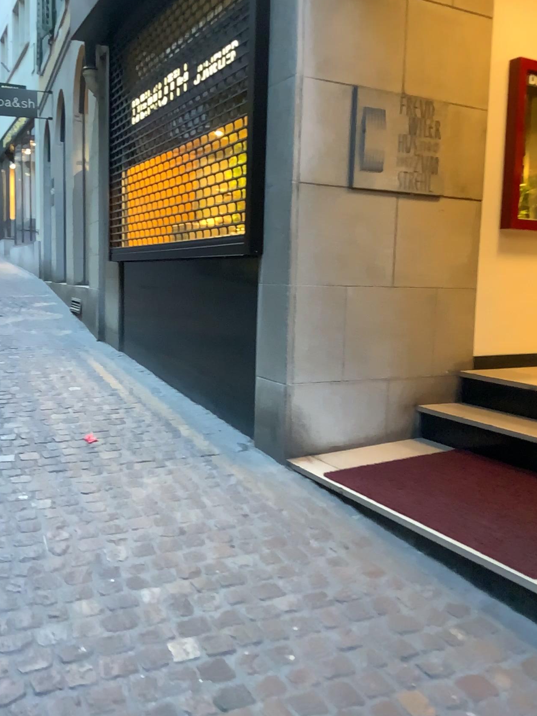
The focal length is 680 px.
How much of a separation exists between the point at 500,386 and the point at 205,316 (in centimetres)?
178

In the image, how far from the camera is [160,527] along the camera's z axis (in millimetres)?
2691

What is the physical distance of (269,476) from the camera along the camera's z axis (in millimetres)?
3287

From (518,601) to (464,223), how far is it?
90.2 inches

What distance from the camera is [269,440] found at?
358 cm

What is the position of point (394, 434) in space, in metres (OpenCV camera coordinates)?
(0.69, 0.42, 3.78)

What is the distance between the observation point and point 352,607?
2.20 m

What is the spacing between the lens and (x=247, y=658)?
75.6 inches

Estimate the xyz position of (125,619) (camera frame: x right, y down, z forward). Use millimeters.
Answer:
(-431, 789, 2064)

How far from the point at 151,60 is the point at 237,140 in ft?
5.40

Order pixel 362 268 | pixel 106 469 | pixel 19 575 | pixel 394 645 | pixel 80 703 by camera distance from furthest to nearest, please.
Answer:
pixel 362 268
pixel 106 469
pixel 19 575
pixel 394 645
pixel 80 703

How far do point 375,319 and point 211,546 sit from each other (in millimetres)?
1638

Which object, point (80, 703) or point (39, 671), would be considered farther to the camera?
point (39, 671)

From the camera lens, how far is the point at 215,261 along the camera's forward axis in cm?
409

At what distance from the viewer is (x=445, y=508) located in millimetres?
2733

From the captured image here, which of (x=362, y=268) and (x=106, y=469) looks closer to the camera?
(x=106, y=469)

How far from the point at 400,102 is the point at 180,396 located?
2352 mm

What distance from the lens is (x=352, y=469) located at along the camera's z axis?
3.25 m

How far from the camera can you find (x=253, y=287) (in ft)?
12.2

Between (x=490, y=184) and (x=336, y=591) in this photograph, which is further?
(x=490, y=184)

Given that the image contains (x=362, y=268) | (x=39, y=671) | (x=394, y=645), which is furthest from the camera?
(x=362, y=268)

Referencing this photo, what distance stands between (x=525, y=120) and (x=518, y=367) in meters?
1.53

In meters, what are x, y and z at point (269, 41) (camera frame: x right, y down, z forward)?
(0.01, -1.62, 3.41)
